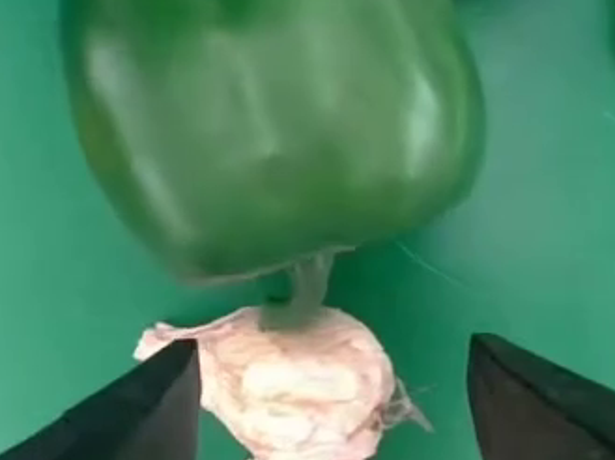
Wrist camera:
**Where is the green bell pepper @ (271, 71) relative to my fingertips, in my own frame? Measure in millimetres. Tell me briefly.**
9mm to the left, 51mm up and 3mm forward, gripper frame.

